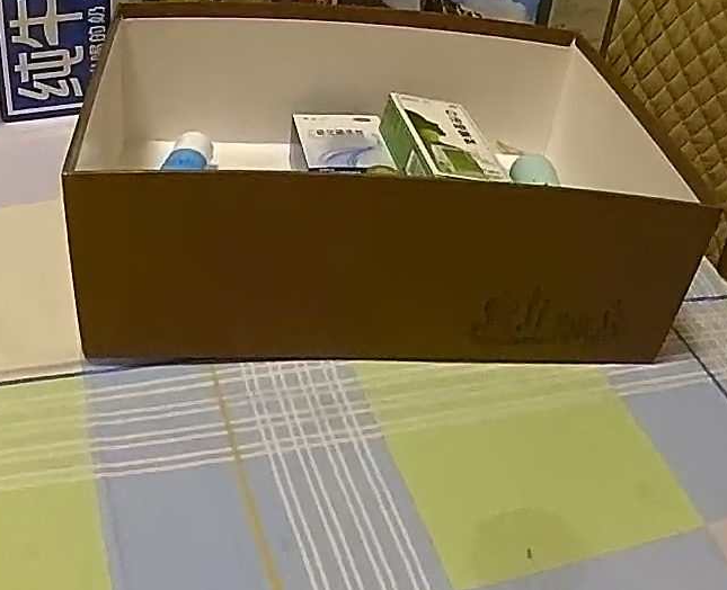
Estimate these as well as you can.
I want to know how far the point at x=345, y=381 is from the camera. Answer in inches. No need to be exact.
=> Approx. 18in
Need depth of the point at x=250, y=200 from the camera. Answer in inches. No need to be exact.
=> Approx. 15in
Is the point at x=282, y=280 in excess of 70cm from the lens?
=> No
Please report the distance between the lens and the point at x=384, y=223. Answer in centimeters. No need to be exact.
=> Approx. 41cm
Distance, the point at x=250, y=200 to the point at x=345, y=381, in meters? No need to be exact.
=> Approx. 0.12m
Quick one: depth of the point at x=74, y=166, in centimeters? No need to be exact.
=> Approx. 39cm
